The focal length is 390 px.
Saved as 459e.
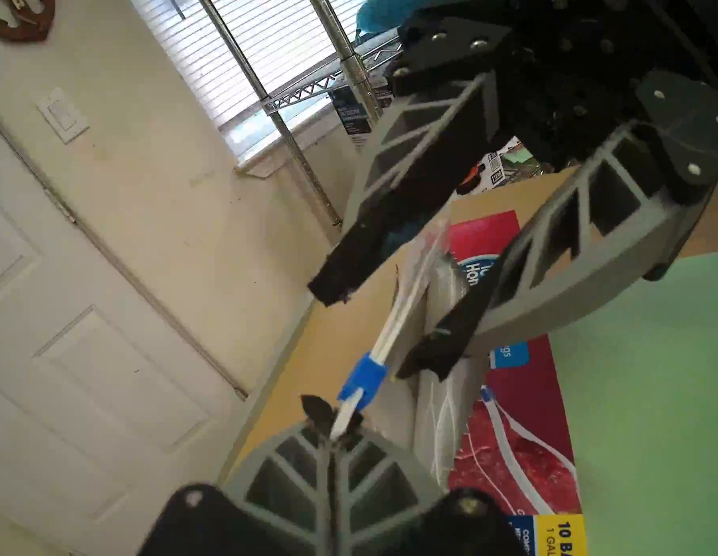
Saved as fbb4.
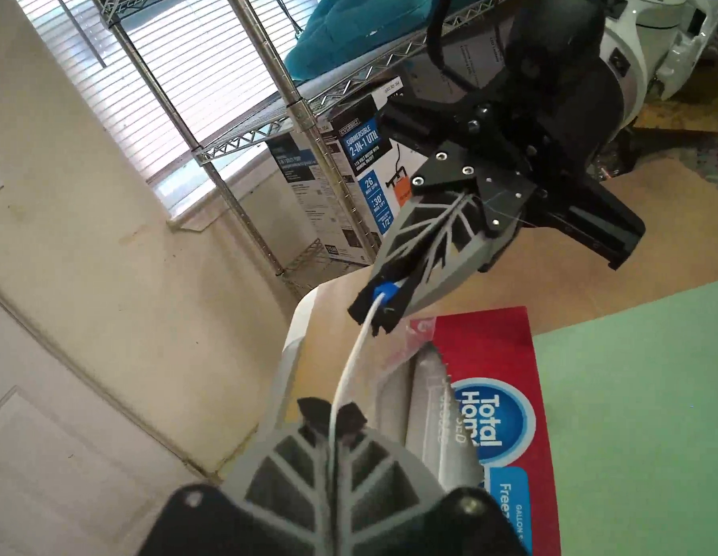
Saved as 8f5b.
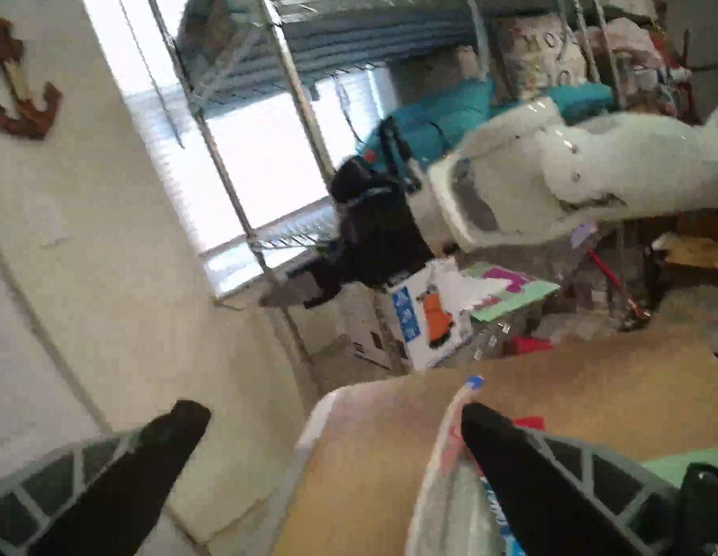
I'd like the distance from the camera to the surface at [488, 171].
30cm

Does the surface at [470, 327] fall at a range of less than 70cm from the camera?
no

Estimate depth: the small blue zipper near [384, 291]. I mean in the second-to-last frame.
17cm

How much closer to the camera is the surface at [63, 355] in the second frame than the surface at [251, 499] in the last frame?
29cm

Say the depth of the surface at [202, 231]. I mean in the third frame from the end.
102cm

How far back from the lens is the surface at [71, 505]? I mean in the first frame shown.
100cm

